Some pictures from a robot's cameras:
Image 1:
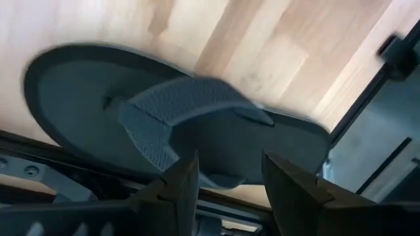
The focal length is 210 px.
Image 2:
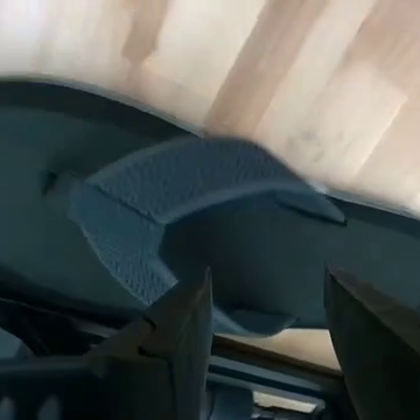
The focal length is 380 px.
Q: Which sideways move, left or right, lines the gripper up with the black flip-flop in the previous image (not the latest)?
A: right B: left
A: B: left
